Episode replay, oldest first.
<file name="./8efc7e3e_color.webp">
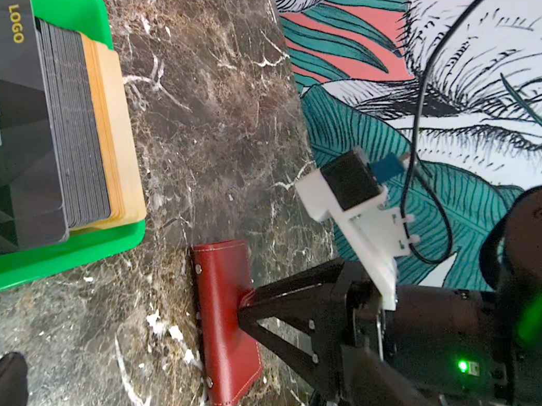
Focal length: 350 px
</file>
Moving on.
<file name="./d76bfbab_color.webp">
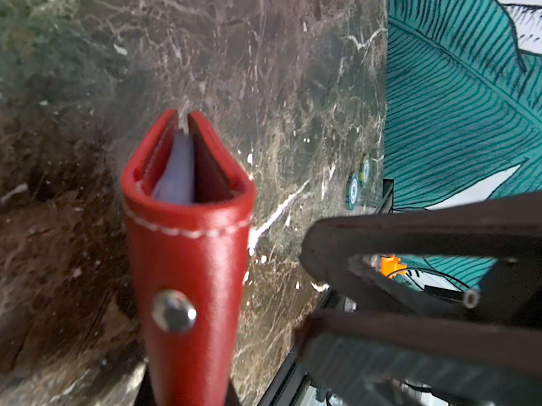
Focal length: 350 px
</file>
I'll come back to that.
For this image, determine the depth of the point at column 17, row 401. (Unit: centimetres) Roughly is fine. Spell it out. nine centimetres
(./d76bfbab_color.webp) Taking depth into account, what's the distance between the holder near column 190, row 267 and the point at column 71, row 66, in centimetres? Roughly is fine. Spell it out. eight centimetres
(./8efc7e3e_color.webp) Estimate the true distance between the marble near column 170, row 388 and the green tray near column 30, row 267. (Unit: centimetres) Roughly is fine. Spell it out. fifteen centimetres
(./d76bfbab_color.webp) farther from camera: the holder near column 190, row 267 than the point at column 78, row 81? no
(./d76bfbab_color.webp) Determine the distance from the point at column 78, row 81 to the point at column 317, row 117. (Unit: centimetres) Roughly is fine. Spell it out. twenty-three centimetres
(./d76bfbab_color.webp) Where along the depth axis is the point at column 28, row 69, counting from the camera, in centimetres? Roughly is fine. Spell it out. eight centimetres
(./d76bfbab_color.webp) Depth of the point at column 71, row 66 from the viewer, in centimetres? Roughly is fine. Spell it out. nine centimetres
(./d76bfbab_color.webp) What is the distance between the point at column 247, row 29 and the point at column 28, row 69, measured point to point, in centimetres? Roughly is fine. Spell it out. thirteen centimetres
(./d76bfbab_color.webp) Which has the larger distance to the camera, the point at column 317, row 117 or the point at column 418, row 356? the point at column 317, row 117
